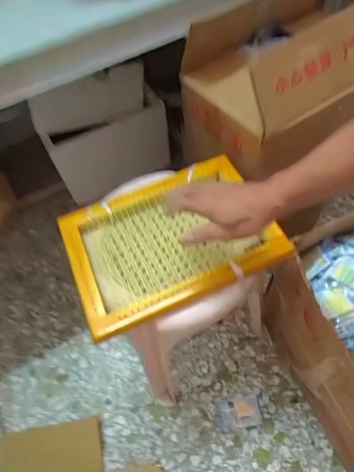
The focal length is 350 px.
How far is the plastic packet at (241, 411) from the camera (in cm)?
85.7
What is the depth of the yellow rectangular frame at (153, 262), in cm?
61.6
